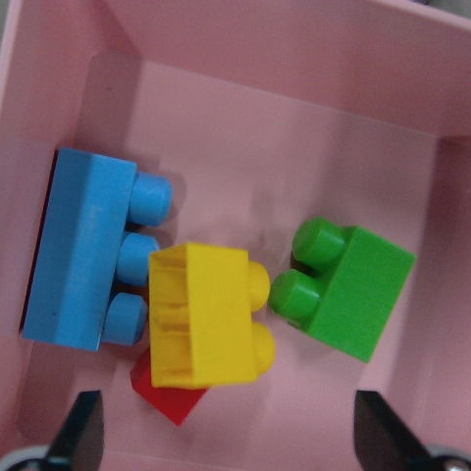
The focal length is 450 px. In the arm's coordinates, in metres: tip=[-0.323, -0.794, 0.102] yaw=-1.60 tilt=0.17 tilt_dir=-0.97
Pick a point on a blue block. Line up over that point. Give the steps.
Blue block: pixel (88, 259)
Going straight down, the gripper lands at: (223, 383)
Offset right in the image ≈ -0.056 m
Offset up in the image ≈ 0.047 m
Image right, in the arm's axes = (cos(yaw), sin(yaw)) = (cos(-1.60), sin(-1.60)) = (-0.029, -1.000)
Image up, in the arm's axes = (-sin(yaw), cos(yaw)) = (1.000, -0.029)
Move = offset right · image right + offset up · image up = -0.056 · (-0.029, -1.000) + 0.047 · (1.000, -0.029) = (0.049, 0.055) m
Target = tip + move = (-0.323, -0.794) + (0.049, 0.055) = (-0.274, -0.739) m
Length of the move = √(0.049² + 0.055²) = 0.074 m
Already lined up (within 0.02 m)? 0.074 ≥ 0.02, so no
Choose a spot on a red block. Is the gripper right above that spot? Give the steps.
Red block: pixel (171, 397)
Going straight down, the gripper lands at: (223, 383)
Offset right in the image ≈ -0.017 m
Offset up in the image ≈ -0.026 m
Image right, in the arm's axes = (cos(yaw), sin(yaw)) = (cos(-1.60), sin(-1.60)) = (-0.029, -1.000)
Image up, in the arm's axes = (-sin(yaw), cos(yaw)) = (1.000, -0.029)
Move = offset right · image right + offset up · image up = -0.017 · (-0.029, -1.000) + (-0.026) · (1.000, -0.029) = (-0.026, 0.018) m
Target = tip + move = (-0.323, -0.794) + (-0.026, 0.018) = (-0.349, -0.776) m
Length of the move = √((-0.026)² + 0.018²) = 0.032 m
Lined up (within 0.02 m)? 0.032 ≥ 0.02, so no
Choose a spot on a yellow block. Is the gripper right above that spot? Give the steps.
Yellow block: pixel (205, 314)
Going straight down, the gripper lands at: (223, 383)
Offset right in the image ≈ -0.006 m
Offset up in the image ≈ 0.027 m
Image right, in the arm's axes = (cos(yaw), sin(yaw)) = (cos(-1.60), sin(-1.60)) = (-0.029, -1.000)
Image up, in the arm's axes = (-sin(yaw), cos(yaw)) = (1.000, -0.029)
Move = offset right · image right + offset up · image up = -0.006 · (-0.029, -1.000) + 0.027 · (1.000, -0.029) = (0.027, 0.005) m
Target = tip + move = (-0.323, -0.794) + (0.027, 0.005) = (-0.296, -0.789) m
Length of the move = √(0.027² + 0.005²) = 0.027 m
Lined up (within 0.02 m)? 0.027 ≥ 0.02, so no
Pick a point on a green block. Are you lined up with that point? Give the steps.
Green block: pixel (352, 288)
Going straight down, the gripper lands at: (223, 383)
Offset right in the image ≈ 0.078 m
Offset up in the image ≈ 0.028 m
Image right, in the arm's axes = (cos(yaw), sin(yaw)) = (cos(-1.60), sin(-1.60)) = (-0.029, -1.000)
Image up, in the arm's axes = (-sin(yaw), cos(yaw)) = (1.000, -0.029)
Move = offset right · image right + offset up · image up = 0.078 · (-0.029, -1.000) + 0.028 · (1.000, -0.029) = (0.026, -0.079) m
Target = tip + move = (-0.323, -0.794) + (0.026, -0.079) = (-0.297, -0.873) m
Length of the move = √(0.026² + (-0.079)²) = 0.083 m
Lined up (within 0.02 m)? 0.083 ≥ 0.02, so no
